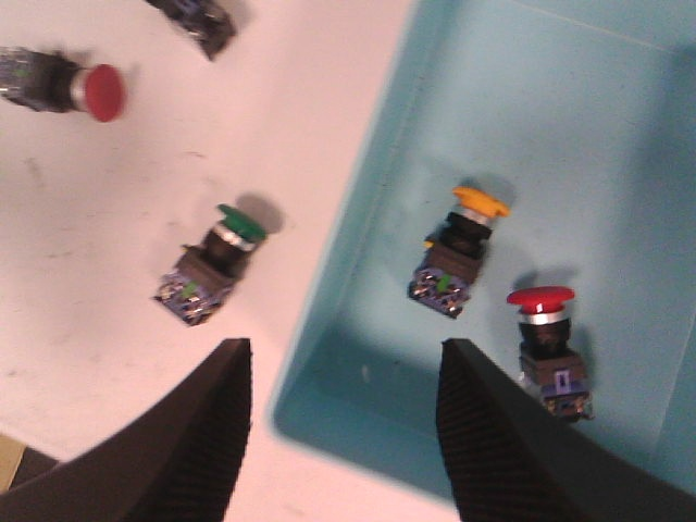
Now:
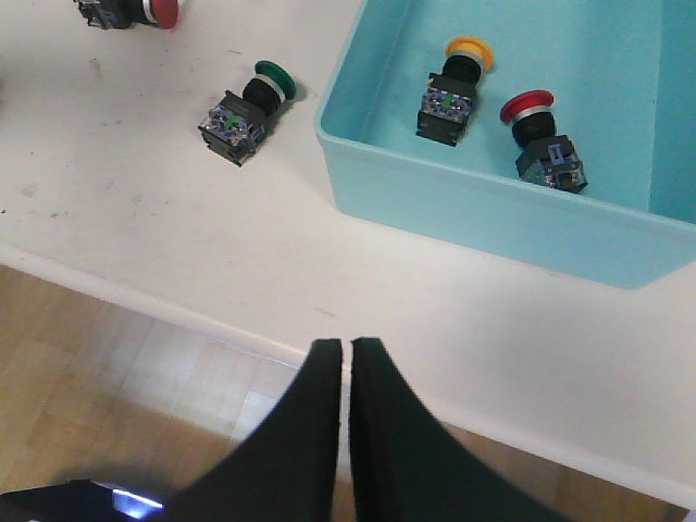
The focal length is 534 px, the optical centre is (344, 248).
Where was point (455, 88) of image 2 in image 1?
[454, 267]
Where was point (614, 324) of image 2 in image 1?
out of view
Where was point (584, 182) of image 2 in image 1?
[589, 417]
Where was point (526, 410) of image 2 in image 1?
out of view
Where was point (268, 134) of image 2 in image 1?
[235, 282]
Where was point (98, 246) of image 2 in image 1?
[59, 414]
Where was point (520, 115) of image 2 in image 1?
[530, 319]
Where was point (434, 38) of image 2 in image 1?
[443, 152]
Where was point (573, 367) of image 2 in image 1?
out of view
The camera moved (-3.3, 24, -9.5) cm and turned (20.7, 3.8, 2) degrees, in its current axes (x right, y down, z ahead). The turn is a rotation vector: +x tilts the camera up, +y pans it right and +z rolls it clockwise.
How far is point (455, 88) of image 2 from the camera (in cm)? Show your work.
In image 1: (454, 267)
Lens distortion: small
Corrected for the turn = (454, 267) rotated by (-20.7, -3.8, -2) degrees = (429, 467)
Parallax in y = 467 − 88 = 379 px
Pixels from centre = 467 − 248 = 219 px
Depth = (focal length × move down − pixels from centre × move ahead) ÷ parallax = (534 × 24 − 219 × (-9.5)) ÷ 379 = (12816 − (-2080.5)) ÷ 379 = 14896.5 ÷ 379 = 39.3 cm
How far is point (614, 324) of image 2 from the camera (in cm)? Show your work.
In image 1: out of view, so can't triangulate
Depth by eye ≈ 36.0 cm
